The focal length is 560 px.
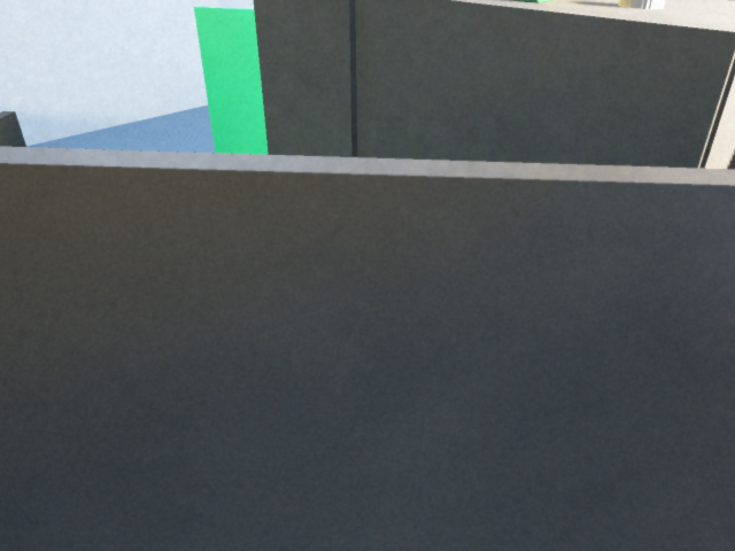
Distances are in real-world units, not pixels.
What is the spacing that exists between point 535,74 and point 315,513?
35.7 cm

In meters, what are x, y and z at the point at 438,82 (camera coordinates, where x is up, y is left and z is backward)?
(0.171, -0.063, -0.493)

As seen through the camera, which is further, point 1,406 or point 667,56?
point 667,56

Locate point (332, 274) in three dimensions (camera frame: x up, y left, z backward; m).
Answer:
(0.000, 0.016, -0.260)

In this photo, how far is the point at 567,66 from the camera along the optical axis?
1.356 feet

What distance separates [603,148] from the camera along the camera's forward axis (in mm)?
420

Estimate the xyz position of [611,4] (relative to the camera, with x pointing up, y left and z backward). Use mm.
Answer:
(241, -216, -480)

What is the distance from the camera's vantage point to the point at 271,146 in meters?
0.68

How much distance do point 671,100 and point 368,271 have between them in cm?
27.1

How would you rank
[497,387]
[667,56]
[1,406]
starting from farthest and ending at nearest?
[667,56]
[1,406]
[497,387]

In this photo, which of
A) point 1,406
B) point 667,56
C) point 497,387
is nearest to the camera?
point 497,387

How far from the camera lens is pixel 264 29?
61.2cm

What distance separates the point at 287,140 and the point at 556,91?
0.33 metres

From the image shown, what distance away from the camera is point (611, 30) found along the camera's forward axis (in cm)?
38.4

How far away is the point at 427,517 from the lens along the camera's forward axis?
349 mm

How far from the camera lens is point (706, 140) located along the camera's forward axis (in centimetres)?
37.2

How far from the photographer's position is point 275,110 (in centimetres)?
65.3

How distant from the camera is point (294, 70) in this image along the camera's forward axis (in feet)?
1.98

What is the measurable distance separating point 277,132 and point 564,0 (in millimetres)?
341

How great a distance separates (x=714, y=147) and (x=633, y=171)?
0.21 metres

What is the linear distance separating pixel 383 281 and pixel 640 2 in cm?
37.0
